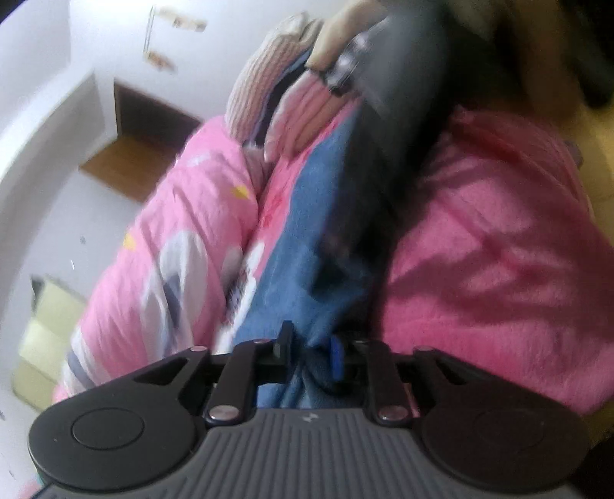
farther from lens, the point at [477, 310] or the pink floral quilt at [173, 246]:
pink floral quilt at [173, 246]
the pink blanket at [499, 246] depth estimate (millimeters):
108
Euclidean the pink blanket at [499, 246]–the point at [400, 337] (millimeters):
66
estimated depth of the point at [299, 75] (millimeters):
463
closest between the point at [240, 71] and the point at [400, 337]:
point at [400, 337]
farther from viewpoint the point at [67, 339] vs the point at [493, 175]:
point at [67, 339]
measured distance the point at [332, 322] to the pink floral quilt at [173, 246] (millimeters):
475
sensor-to-point at [332, 322] distance (millimeters):
154
